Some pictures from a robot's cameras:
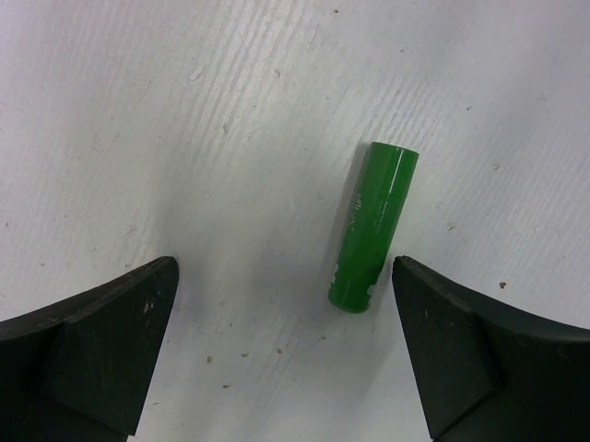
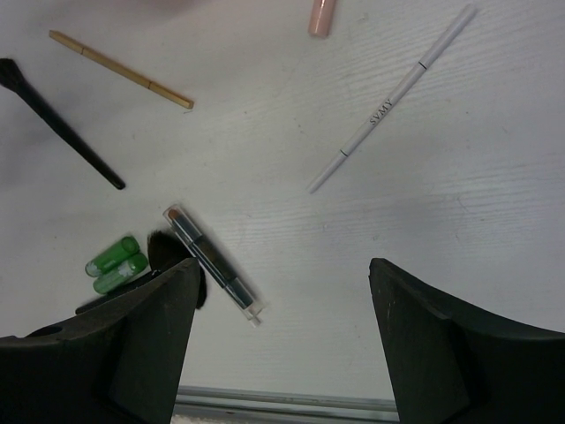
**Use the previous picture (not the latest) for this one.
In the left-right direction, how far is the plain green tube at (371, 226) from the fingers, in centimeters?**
right 3.4

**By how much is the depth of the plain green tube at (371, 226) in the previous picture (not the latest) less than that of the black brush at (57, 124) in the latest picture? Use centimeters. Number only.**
18.9

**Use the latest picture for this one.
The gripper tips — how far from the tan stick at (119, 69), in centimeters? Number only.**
24.4

